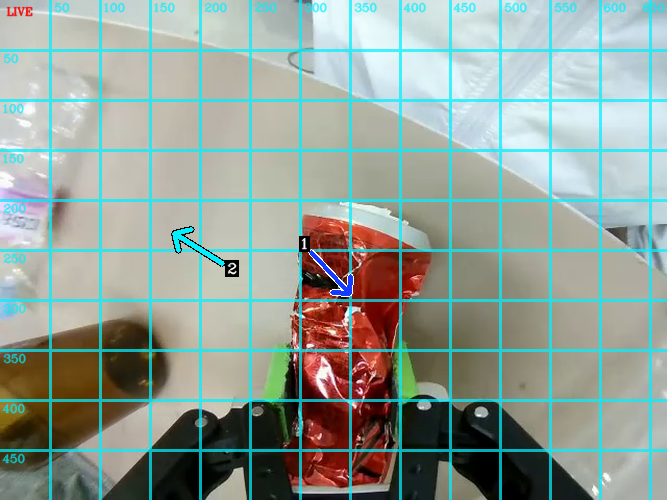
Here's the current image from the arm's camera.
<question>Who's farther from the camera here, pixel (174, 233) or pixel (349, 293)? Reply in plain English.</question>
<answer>The more distant is pixel (174, 233).</answer>
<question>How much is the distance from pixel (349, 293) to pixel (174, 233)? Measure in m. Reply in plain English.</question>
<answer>About 0.119 metres.</answer>
